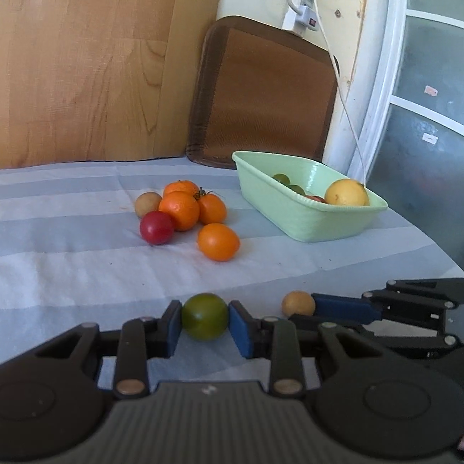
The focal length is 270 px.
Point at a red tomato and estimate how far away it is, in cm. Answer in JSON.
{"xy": [157, 227], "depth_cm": 21.1}
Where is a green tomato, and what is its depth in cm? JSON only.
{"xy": [204, 316], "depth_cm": 13.6}
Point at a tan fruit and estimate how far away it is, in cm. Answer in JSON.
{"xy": [148, 204], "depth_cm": 24.1}
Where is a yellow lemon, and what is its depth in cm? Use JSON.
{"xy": [346, 193], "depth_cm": 28.6}
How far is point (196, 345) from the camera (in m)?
0.149
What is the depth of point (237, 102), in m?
0.462
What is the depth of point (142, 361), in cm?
7.1
